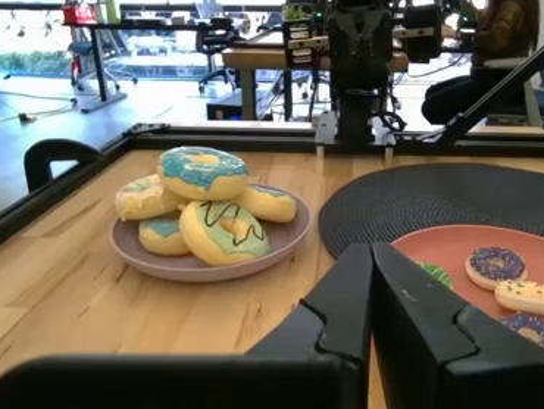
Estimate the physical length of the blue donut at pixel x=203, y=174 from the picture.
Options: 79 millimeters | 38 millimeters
79 millimeters
